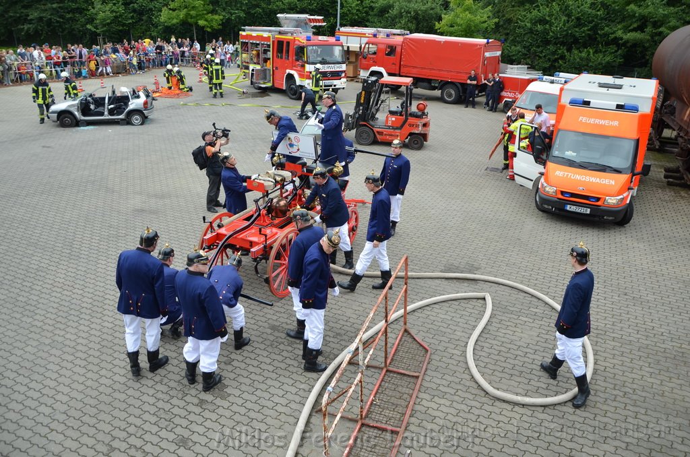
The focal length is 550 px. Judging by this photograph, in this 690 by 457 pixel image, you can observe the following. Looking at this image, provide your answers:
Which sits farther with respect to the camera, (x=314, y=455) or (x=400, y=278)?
(x=400, y=278)

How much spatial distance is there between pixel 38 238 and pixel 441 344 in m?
7.92

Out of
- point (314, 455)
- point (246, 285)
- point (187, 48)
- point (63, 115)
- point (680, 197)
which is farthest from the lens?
point (187, 48)

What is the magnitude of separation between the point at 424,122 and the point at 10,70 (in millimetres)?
21949

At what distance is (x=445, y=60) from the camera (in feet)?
85.0

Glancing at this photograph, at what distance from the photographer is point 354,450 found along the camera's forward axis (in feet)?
18.7

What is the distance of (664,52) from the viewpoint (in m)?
18.5

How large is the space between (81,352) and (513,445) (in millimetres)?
5414

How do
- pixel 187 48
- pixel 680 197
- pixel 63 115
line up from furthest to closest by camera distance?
pixel 187 48 > pixel 63 115 > pixel 680 197

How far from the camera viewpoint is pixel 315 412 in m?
6.25

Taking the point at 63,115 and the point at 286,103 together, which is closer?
the point at 63,115

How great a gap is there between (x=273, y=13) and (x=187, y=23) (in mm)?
6690

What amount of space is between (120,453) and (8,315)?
3657mm

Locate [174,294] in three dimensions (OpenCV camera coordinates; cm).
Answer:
(-221, 85, 716)

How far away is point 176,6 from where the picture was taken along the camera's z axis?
38.3 m

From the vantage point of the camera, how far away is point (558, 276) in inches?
380

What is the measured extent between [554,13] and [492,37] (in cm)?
710

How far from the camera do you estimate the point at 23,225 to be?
1116cm

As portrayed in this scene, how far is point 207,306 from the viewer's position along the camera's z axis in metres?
6.05

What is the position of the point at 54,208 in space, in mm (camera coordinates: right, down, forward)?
(-6351, -434, 12086)

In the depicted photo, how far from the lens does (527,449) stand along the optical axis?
19.1ft

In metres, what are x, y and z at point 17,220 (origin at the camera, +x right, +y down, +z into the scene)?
(-6.73, -0.16, 11.38)

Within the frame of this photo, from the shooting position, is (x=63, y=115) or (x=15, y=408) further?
(x=63, y=115)
